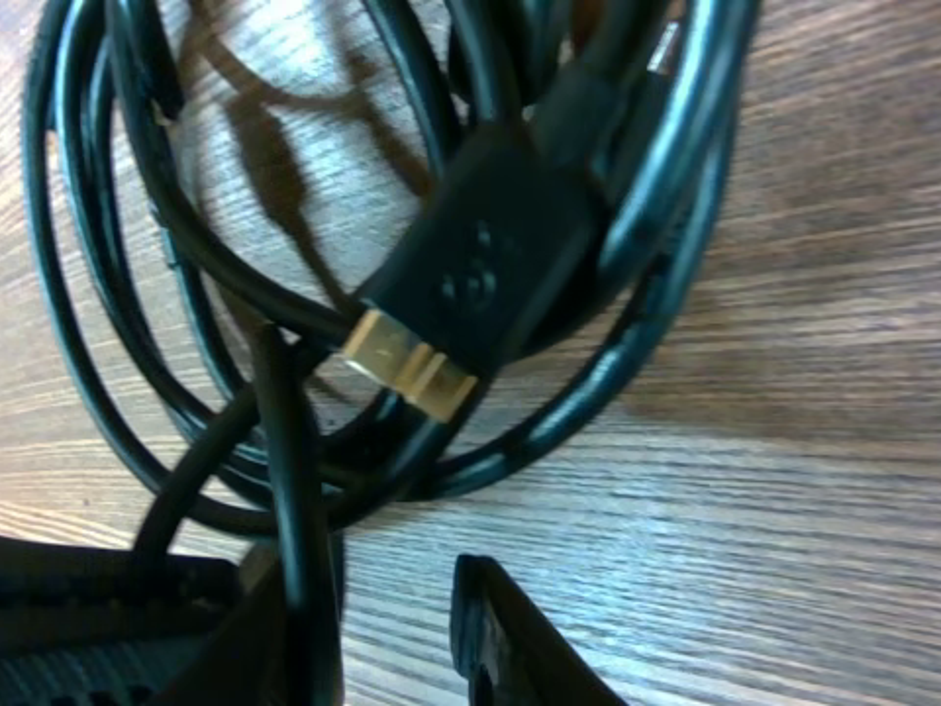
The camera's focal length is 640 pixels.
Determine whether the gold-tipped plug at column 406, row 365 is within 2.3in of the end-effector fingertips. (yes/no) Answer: Yes
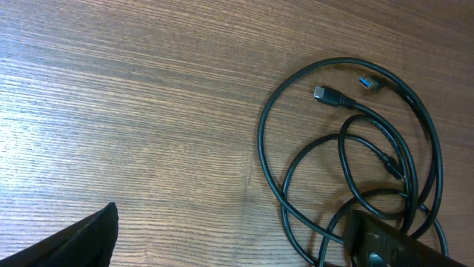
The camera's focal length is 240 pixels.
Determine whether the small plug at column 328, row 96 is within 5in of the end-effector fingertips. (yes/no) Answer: No
